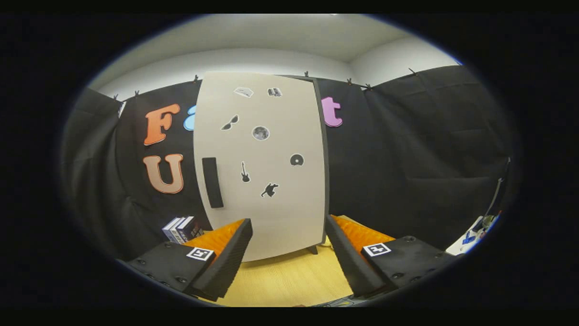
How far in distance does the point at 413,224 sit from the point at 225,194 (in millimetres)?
1345

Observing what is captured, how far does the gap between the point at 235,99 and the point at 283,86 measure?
12.0cm

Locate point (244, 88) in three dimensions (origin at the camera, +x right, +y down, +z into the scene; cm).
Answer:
(-9.4, -18.4, 29.2)

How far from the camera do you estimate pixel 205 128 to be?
0.264 meters

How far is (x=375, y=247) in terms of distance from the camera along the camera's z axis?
74 mm

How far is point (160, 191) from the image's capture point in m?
0.698

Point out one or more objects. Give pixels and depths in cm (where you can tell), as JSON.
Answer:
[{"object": "black vertical handle", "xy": [212, 182]}, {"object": "tall pale cabinet", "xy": [263, 166], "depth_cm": 31.3}, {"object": "wooden tabletop", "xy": [288, 277]}]

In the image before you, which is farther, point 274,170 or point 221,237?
point 274,170

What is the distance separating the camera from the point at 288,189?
337 mm

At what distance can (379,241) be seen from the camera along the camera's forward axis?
0.085 m

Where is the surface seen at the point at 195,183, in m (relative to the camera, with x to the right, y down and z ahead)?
(-0.534, 0.133, 0.773)

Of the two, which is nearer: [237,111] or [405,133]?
[237,111]

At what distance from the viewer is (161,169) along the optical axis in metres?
0.703

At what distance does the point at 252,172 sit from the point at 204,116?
0.162 meters

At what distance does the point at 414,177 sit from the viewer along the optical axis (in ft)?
2.935

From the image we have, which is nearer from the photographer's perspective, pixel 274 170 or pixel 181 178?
pixel 274 170

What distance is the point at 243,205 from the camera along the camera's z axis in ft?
0.978

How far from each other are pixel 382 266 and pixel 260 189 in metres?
0.280
